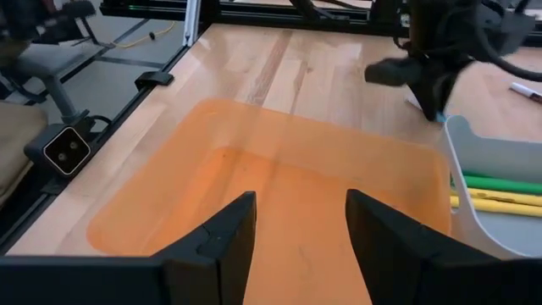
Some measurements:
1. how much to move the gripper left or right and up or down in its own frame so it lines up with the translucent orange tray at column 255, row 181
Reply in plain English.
To center the translucent orange tray at column 255, row 181 on the tool axis, the gripper moves 3.0 cm left and 8.2 cm down.
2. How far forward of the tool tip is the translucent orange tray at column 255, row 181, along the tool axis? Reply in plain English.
Along where the gripper points, the separation between its tips and the translucent orange tray at column 255, row 181 is 18.2 cm.
